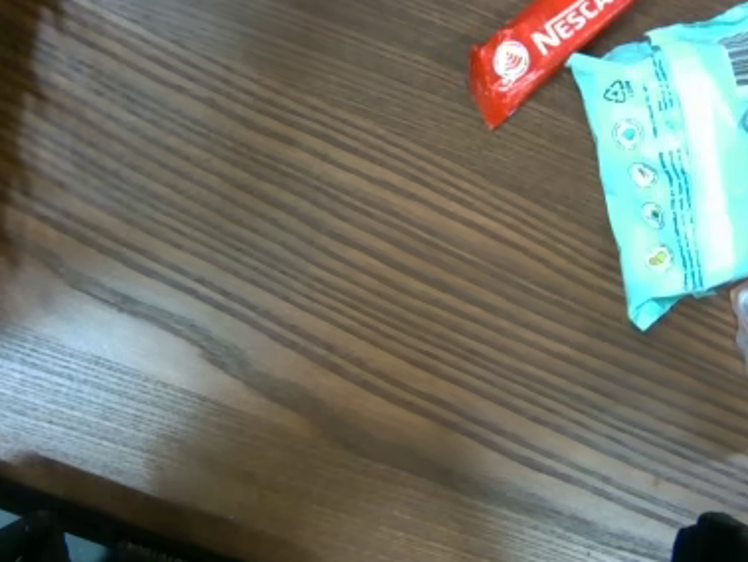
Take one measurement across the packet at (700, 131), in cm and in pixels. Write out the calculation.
True size ~ 10.4 cm
Opposite edges: (676, 27), (736, 279)
Size in pixels = sqrt((736 - 676)**2 + (279 - 27)**2) = 259 px
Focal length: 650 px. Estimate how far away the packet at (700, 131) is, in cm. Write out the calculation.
Distance from the camera = focal length * true size / size in pixels = 650 * 10.4 / 259 = 26.1 cm
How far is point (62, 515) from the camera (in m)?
0.328
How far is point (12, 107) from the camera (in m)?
0.285
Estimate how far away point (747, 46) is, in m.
0.246
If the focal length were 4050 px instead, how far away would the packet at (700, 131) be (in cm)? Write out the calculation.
Distance from the camera = focal length * true size / size in pixels = 4050 * 10.4 / 259 = 162.6 cm
